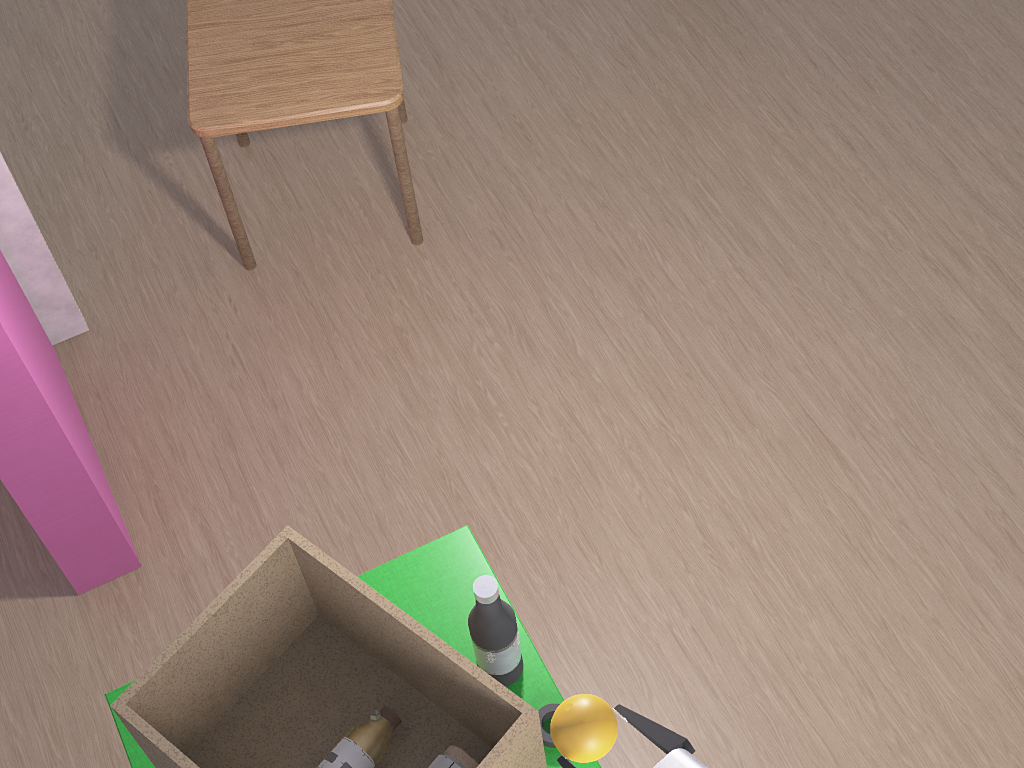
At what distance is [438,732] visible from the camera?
6.541 feet

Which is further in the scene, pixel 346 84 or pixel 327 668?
pixel 346 84

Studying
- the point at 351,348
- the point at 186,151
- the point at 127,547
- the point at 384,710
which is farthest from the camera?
the point at 186,151

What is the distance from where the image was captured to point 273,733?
2009 mm

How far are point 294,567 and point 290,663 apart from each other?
16.4cm

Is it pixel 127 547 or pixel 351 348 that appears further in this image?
pixel 351 348

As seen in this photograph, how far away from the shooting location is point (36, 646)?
301.1cm

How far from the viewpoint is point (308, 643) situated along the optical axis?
6.816 ft

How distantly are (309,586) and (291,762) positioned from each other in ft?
0.733

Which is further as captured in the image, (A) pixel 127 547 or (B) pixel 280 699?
(A) pixel 127 547

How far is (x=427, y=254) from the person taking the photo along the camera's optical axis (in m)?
3.488

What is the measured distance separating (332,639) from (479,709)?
283mm

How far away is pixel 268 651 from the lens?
6.682 feet

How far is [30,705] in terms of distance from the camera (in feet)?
9.652

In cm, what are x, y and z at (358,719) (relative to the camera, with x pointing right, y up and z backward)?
(-19.8, -43.4, -201.2)

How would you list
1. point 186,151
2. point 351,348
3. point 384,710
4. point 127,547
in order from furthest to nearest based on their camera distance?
point 186,151 > point 351,348 > point 127,547 > point 384,710

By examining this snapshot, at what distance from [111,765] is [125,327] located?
1012 millimetres

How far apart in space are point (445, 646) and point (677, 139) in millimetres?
2059

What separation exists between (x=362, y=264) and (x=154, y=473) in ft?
2.179

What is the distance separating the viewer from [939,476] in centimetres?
307.5

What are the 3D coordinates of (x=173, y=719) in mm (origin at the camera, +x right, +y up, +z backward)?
(-419, -415, -1925)

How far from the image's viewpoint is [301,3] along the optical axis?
3.305m

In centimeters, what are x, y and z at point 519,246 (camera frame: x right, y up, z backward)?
(1.7, 30.8, -348.2)
